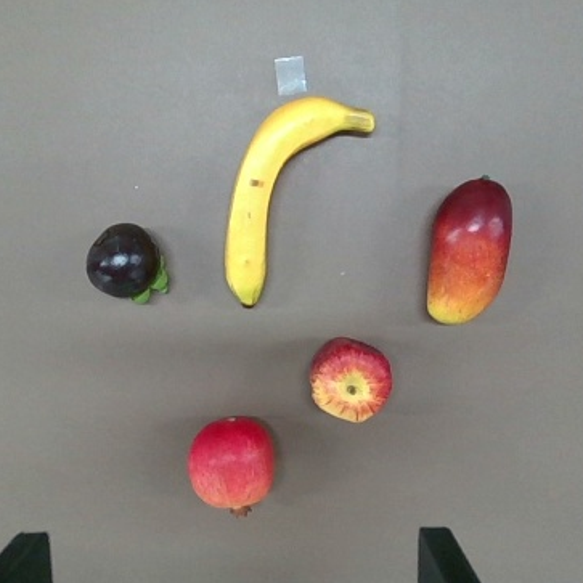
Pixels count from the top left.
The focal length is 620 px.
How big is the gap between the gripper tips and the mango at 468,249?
0.379 metres
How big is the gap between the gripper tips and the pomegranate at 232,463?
0.363 metres
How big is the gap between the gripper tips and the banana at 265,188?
0.378 metres
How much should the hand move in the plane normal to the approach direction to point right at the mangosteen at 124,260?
left by 0.115 metres / up by 0.071 metres
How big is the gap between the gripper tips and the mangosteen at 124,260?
0.372 metres
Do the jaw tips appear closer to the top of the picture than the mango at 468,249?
no
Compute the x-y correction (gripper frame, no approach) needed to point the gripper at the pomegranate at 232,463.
left by 0.029 metres / down by 0.098 metres
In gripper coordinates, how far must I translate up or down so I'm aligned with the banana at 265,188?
up by 0.129 metres
